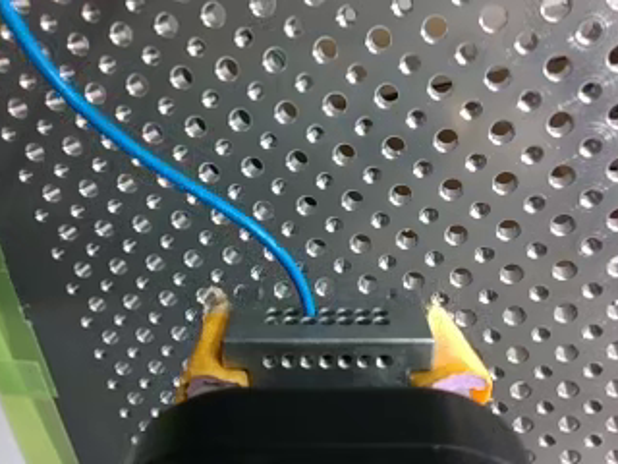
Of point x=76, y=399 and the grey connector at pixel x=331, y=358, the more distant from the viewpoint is point x=76, y=399.
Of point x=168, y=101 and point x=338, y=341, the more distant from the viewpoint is point x=168, y=101.
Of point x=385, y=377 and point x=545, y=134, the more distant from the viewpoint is point x=545, y=134.
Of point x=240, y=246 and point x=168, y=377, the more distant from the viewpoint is point x=168, y=377.
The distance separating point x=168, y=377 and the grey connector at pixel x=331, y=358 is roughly 215 mm.
